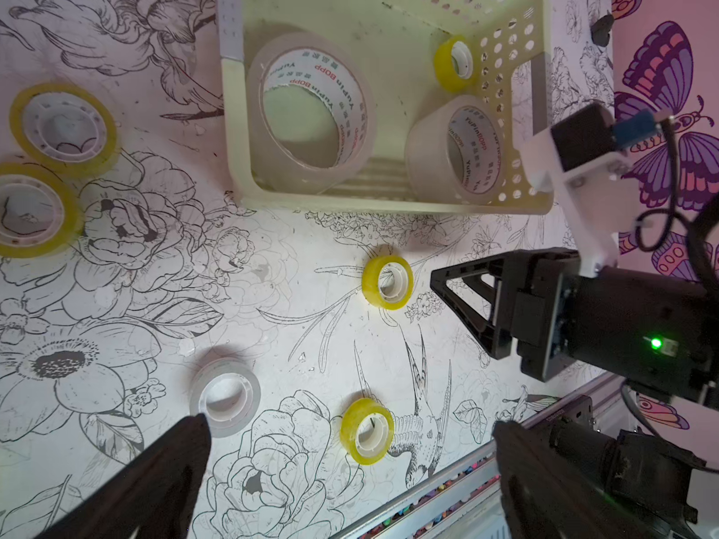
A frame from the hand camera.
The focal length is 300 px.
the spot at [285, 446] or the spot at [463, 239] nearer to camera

The spot at [285, 446], it seems.

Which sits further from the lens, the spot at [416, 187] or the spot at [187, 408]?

The spot at [416, 187] is more distant.

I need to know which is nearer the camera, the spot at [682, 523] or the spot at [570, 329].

The spot at [570, 329] is nearer the lens.

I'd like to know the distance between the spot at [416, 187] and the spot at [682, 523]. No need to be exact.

Roughly 40 cm in a straight line.

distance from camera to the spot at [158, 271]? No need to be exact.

Approximately 20 cm.

